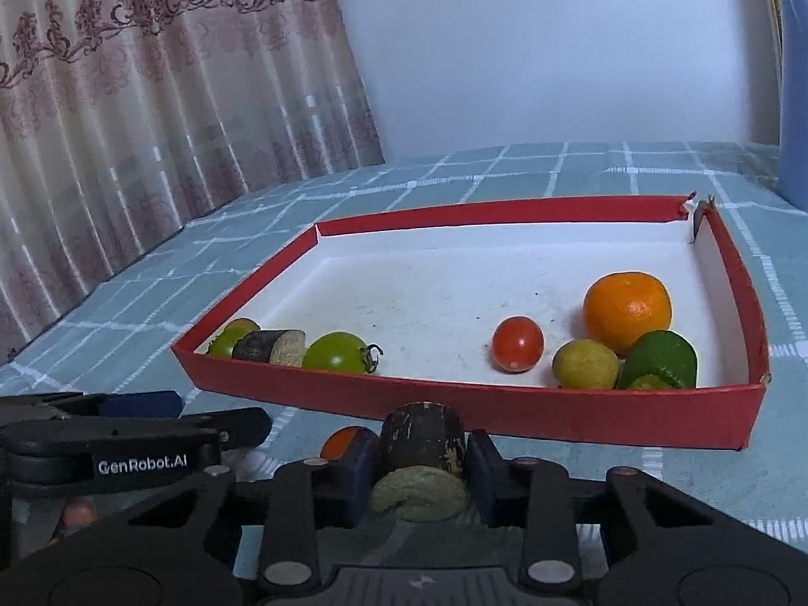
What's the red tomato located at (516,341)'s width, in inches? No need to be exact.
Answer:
The red tomato located at (516,341): about 1 in.
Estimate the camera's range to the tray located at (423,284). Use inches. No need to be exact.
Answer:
It's 12 in away.
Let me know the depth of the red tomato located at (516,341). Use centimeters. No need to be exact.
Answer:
It's 20 cm away.
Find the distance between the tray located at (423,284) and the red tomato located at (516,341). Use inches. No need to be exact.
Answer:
They're about 5 in apart.
